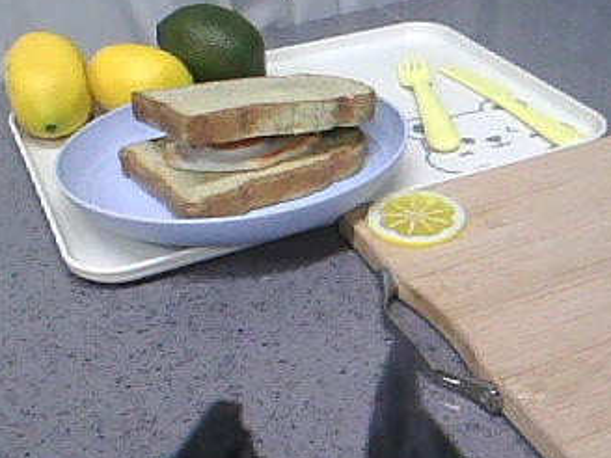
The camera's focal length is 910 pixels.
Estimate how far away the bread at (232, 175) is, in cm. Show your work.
Real span ≈ 13.8 cm
Edge pixels: (138, 182), (359, 166)
Span in pixels = sqrt((359 - 138)^2 + (182 - 166)^2) = 222 px
Distance from the camera = focal length * real span / span in pixels = 910 * 13.8 / 222 = 56.6 cm
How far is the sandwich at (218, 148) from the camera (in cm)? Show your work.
Real span ≈ 15.9 cm
Edge pixels: (120, 158), (364, 134)
Span in pixels = sqrt((364 - 120)^2 + (158 - 134)^2) = 245 px
Distance from the camera = focal length * real span / span in pixels = 910 * 15.9 / 245 = 59.1 cm
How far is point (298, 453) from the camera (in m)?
0.407
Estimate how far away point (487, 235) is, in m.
0.515
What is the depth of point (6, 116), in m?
0.720
